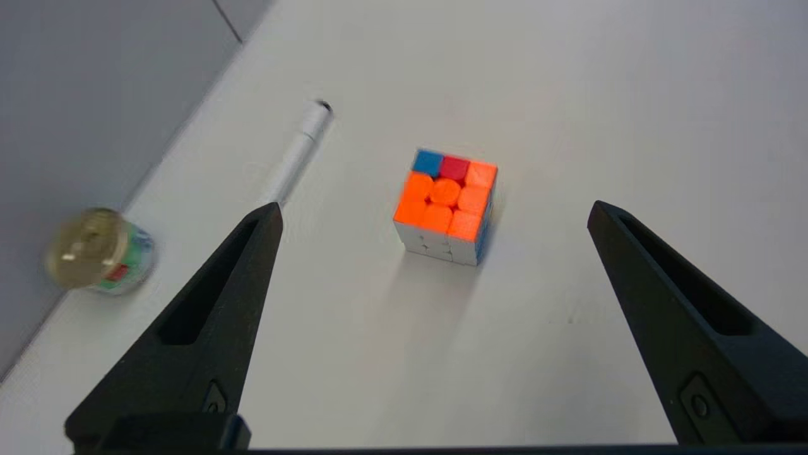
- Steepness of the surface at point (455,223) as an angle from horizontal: 1°
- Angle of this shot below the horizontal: 65°
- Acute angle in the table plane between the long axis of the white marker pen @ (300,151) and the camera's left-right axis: 66°
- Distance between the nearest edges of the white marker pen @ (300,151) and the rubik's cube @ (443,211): 4 inches
